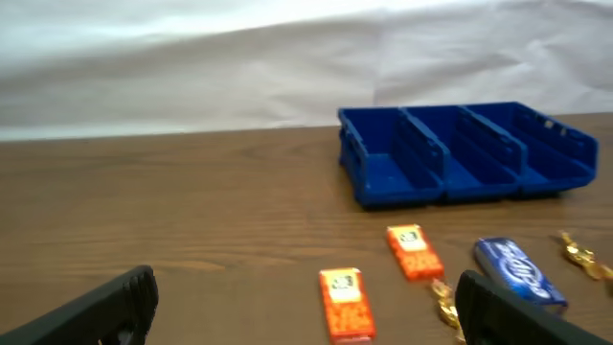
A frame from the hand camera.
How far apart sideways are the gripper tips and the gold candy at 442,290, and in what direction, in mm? Right: 121 millimetres.
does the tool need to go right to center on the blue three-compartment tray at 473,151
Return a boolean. True
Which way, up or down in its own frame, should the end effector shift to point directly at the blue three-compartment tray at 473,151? Down.
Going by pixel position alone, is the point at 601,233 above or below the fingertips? Above.
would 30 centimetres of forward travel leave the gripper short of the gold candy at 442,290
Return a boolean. False
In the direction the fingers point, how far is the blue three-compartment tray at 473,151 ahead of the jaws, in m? 0.362 metres.
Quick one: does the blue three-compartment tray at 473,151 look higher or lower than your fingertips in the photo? Higher.
